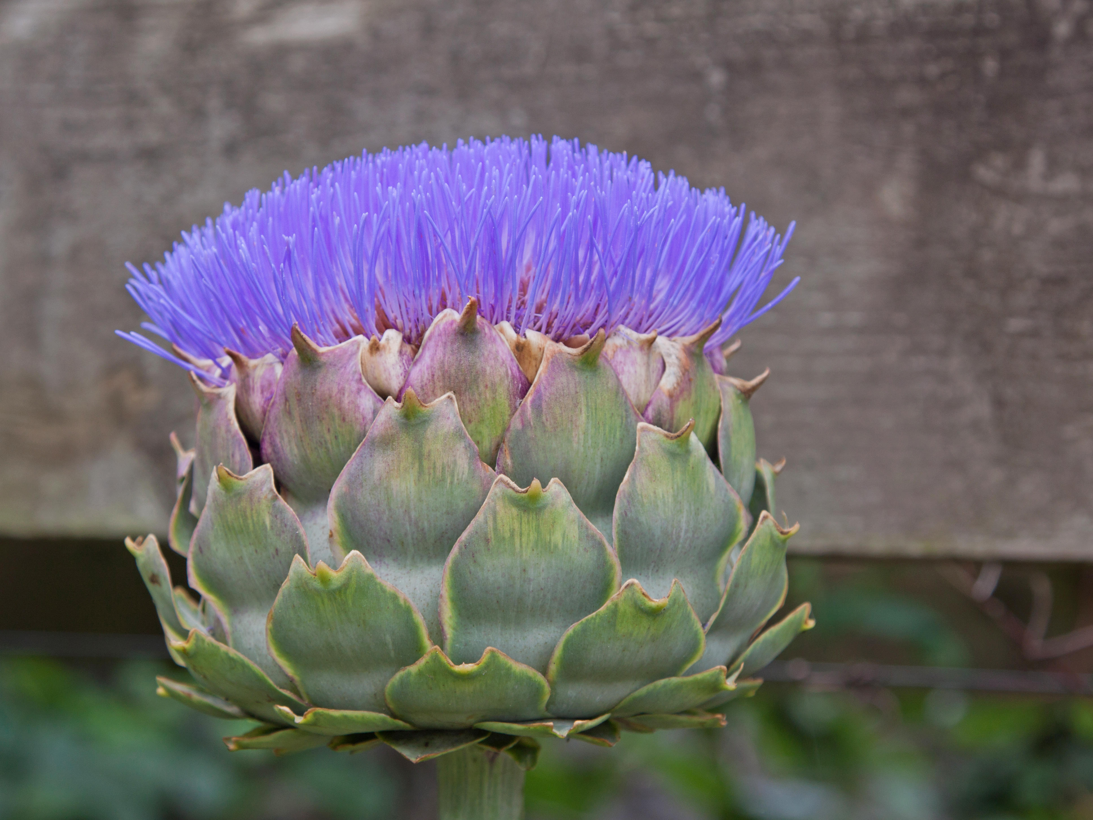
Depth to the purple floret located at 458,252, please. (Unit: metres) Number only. 0.214
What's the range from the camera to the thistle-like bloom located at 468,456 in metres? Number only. 0.204
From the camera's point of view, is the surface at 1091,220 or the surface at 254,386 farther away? surface at 1091,220
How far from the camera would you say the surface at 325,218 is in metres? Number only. 0.222
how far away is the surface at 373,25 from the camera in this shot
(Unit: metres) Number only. 0.298
